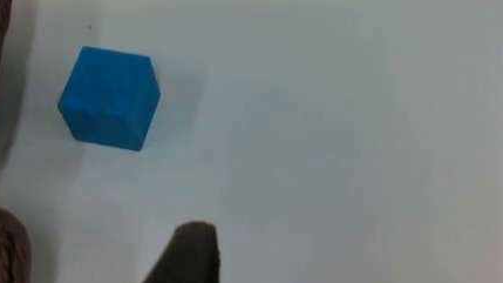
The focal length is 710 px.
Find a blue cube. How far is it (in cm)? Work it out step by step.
Position in the image: (111, 93)
Endpoints: (64, 90), (156, 106)
Size in pixels = sqrt((156 - 64)**2 + (106 - 90)**2) = 93 px
Physical size ~ 6.7 cm
Depth = focal length * physical size / size in pixels = 710 * 6.7 / 93 = 51.2 cm
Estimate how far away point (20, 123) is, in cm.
51.6
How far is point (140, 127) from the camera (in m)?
0.486
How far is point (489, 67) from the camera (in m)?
0.524
